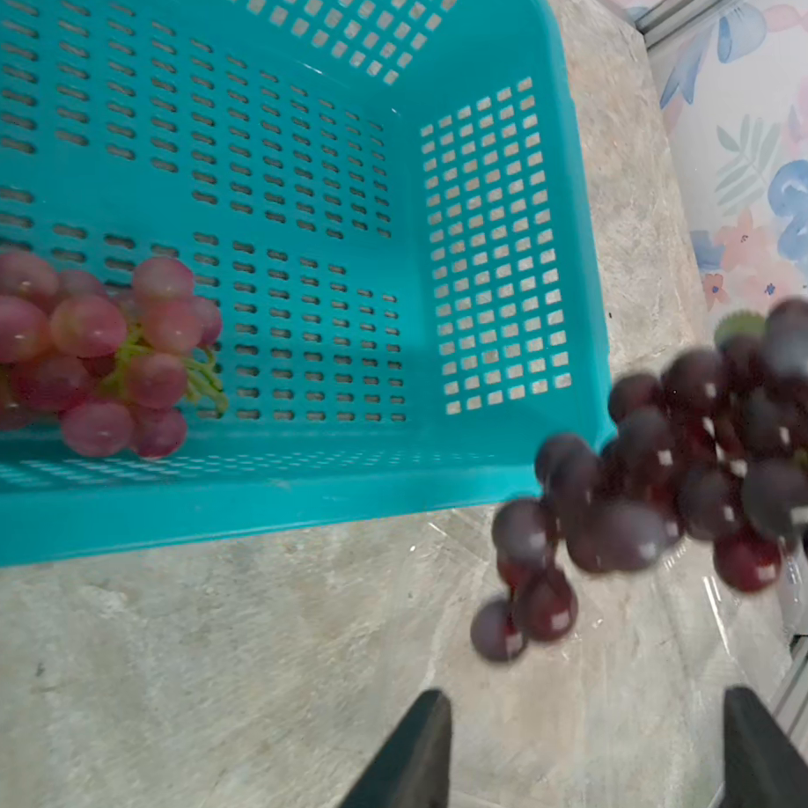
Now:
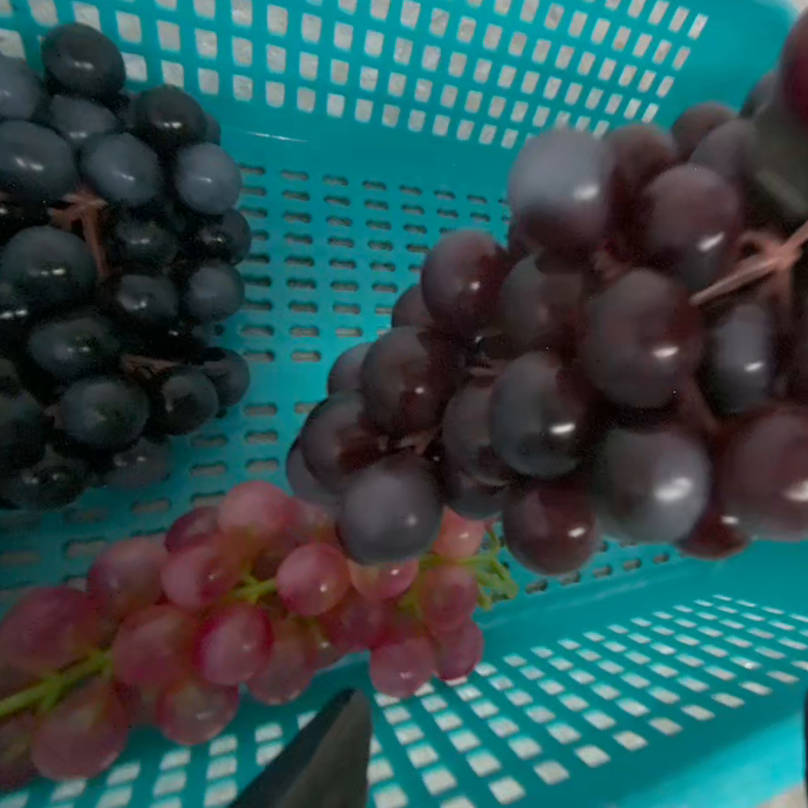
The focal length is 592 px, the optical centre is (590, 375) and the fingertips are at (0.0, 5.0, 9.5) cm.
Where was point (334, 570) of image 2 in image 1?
[34, 325]
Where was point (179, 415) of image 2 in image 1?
out of view
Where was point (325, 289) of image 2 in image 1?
[49, 89]
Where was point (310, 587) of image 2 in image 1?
[4, 334]
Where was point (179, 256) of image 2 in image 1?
out of view
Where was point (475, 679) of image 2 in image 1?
[174, 454]
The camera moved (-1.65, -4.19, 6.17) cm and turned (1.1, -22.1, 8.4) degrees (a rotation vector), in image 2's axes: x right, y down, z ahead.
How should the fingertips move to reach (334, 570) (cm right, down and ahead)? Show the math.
Match in image 1: (34, 325)
Lens distortion: small, but non-square pixels can throw off triangulation
Depth ≈ 16.2 cm
Right of the camera ≈ -7.0 cm
Down from the camera ≈ 5.0 cm
Offset = (right, down, depth) − fingertips = (-7.0, 5.0, 16.2) − (0.0, 5.0, 9.5) = (-7.0, 0.0, 6.7) cm
Between the fingers? no
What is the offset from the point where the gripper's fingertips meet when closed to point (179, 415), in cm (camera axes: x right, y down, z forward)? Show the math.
Match in image 1: out of view, so can't triangulate
Depth ≈ 16.3 cm
Right of the camera = (x − centre x) × depth ÷ focal length = (179 − 590) × 16.3 ÷ 592 = -11.3 cm
Down from the camera = (y − centre y) × depth ÷ focal length = (415 − 375) × 16.3 ÷ 592 = 1.1 cm
Offset = (right, down, depth) − fingertips = (-11.3, 1.1, 16.3) − (0.0, 5.0, 9.5) = (-11.3, -3.9, 6.8) cm
Between the fingers? no
